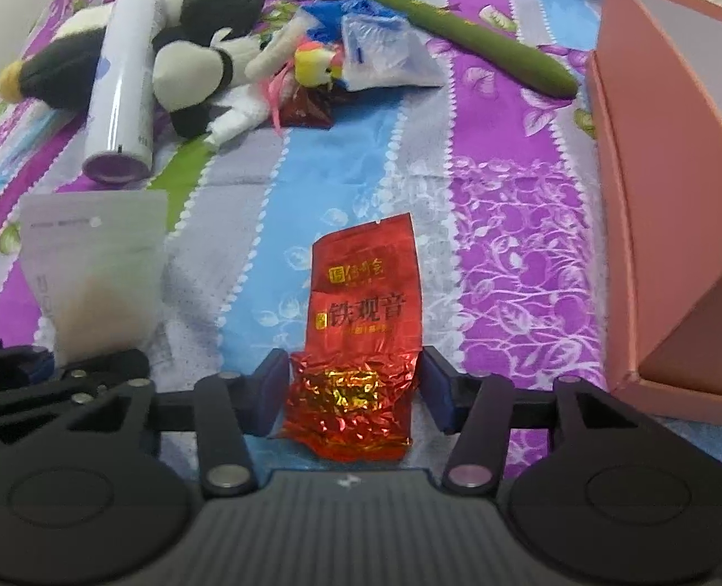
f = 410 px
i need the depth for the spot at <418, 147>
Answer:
26.1 cm
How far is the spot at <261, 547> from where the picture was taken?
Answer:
4.4 cm
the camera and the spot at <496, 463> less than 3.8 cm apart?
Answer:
No
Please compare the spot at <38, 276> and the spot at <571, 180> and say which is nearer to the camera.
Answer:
The spot at <38, 276>
